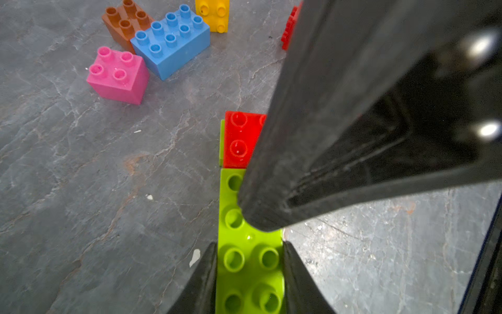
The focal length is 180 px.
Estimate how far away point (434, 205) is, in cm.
18.1
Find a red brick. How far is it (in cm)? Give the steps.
Location: (239, 140)
Endpoints: (239, 168), (245, 112)
Size in pixels = √((245 − 239)² + (168 − 112)²) = 56 px
Physical size ≈ 3.1 cm
Depth = focal length × physical size / size in pixels = 180 × 3.1 / 56 = 10.0 cm
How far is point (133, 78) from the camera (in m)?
0.139
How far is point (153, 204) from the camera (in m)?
0.134
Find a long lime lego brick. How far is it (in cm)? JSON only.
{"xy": [250, 266], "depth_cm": 8.1}
